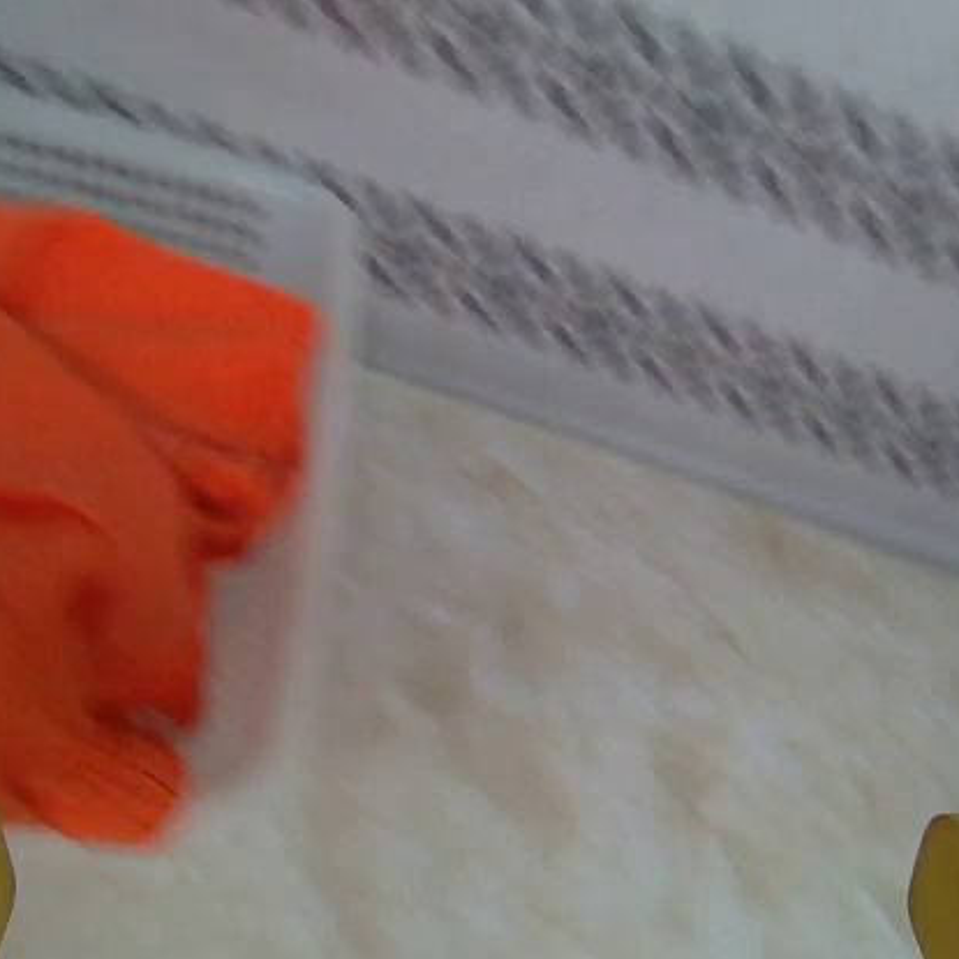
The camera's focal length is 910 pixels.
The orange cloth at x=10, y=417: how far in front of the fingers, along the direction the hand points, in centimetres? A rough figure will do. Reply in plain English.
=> The fingertips would come level with the orange cloth after a forward move of 19 centimetres.
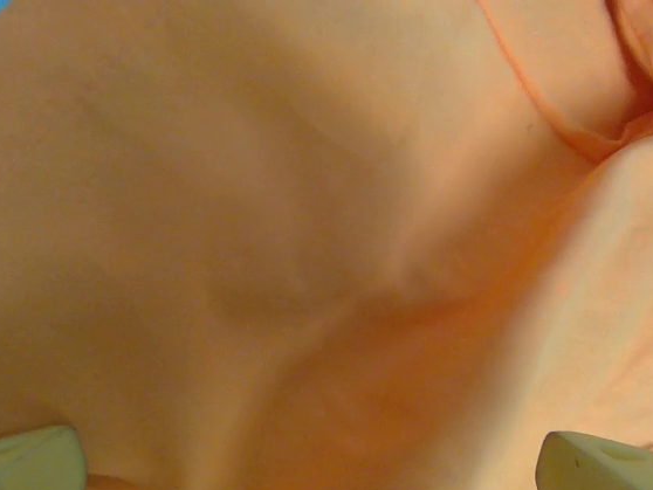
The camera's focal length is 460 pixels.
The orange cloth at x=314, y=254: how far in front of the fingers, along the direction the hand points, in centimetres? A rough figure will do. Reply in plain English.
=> The fingertips would come level with the orange cloth after a forward move of 5 centimetres.
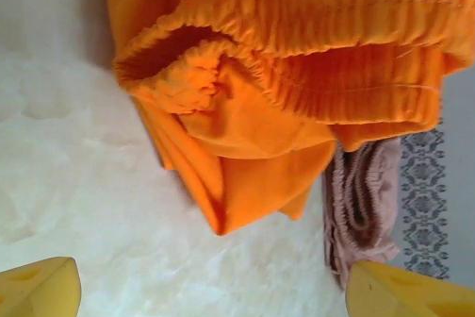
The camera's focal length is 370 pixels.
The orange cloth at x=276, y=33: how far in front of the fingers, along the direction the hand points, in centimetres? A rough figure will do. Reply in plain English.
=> The fingertips would come level with the orange cloth at x=276, y=33 after a forward move of 7 centimetres.
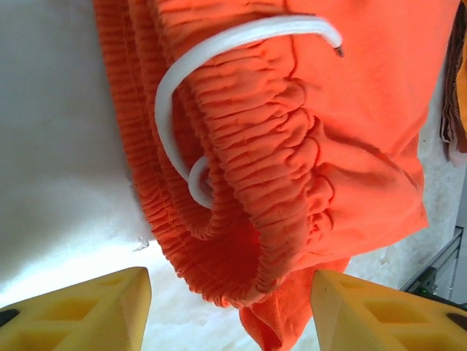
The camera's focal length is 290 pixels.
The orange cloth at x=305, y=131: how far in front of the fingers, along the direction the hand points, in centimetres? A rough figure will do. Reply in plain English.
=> The fingertips would come level with the orange cloth at x=305, y=131 after a forward move of 3 centimetres.
